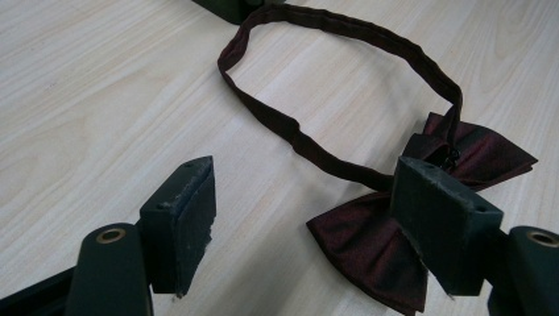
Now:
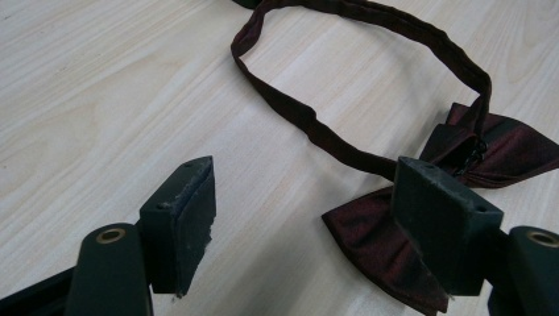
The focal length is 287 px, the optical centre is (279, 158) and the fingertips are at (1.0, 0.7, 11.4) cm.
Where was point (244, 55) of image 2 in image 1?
[230, 69]
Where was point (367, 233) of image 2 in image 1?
[349, 239]
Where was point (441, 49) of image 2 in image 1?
[417, 62]
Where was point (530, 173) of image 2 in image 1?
[501, 178]
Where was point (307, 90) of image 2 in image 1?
[292, 102]
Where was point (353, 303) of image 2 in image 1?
[338, 306]
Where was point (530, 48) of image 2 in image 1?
[501, 59]
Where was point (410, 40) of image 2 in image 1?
[389, 53]
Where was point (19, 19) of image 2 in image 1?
[9, 36]
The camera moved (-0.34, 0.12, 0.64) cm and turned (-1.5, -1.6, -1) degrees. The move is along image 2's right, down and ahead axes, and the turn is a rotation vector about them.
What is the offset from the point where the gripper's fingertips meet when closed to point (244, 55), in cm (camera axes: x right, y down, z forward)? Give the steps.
In image 1: (230, 69)
Lens distortion: small
Without the rotation = (230, 69) rotated by (1.5, 1.6, 1) degrees = (239, 60)
Disparity in x = 239 - 244 = -5 px, too small to triangulate
Depth ≈ 18.1 cm
Right of the camera = (x - centre x) × depth / focal length = (244 - 279) × 18.1 / 287 = -2.2 cm
Down from the camera = (y - centre y) × depth / focal length = (55 - 158) × 18.1 / 287 = -6.5 cm
From the fingertips = (right, down, depth) - fingertips = (-2.2, -6.5, 18.1) - (1.0, 0.7, 11.4) = (-3.2, -7.2, 6.7) cm
If I closed now, would that point be between the fingertips? no
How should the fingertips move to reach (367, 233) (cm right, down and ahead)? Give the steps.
In image 1: (349, 239)
Lens distortion: small
Without the rotation = (349, 239) rotated by (1.5, 1.6, 1) degrees = (356, 233)
Disparity in x = 356 - 367 = -11 px
Pixels from centre = 356 - 279 = 77 px
Depth = (focal length × move right - pixels from centre × move ahead) / disparity = (287 × (-0.34) - 77 × 0.64) / (-11) = (-97.58 - 49.28) / (-11) = -146.86 / (-11) = 13.4 cm
Right of the camera = (x - centre x) × depth / focal length = (367 - 279) × 13.4 / 287 = 4.1 cm
Down from the camera = (y - centre y) × depth / focal length = (233 - 158) × 13.4 / 287 = 3.5 cm
From the fingertips = (right, down, depth) - fingertips = (4.1, 3.5, 13.4) - (1.0, 0.7, 11.4) = (3.1, 2.8, 2.0) cm
If I closed now, would that point be between the fingertips? no
